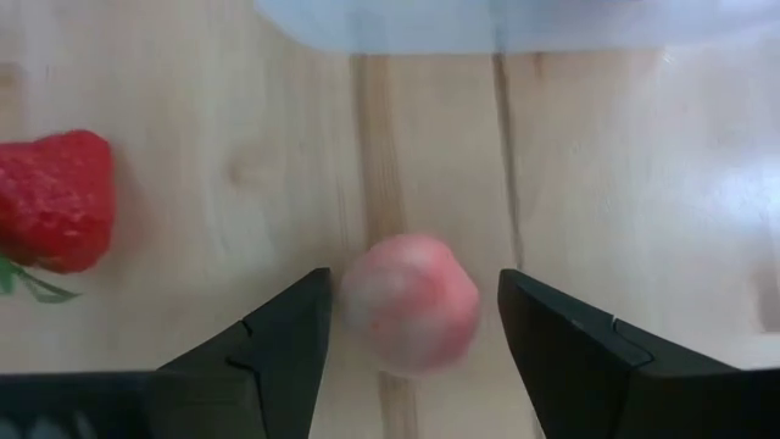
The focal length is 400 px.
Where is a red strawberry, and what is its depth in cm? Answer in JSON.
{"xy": [51, 199], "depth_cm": 8.4}
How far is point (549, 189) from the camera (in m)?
0.12
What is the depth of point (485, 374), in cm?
11.4
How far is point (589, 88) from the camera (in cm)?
12.4
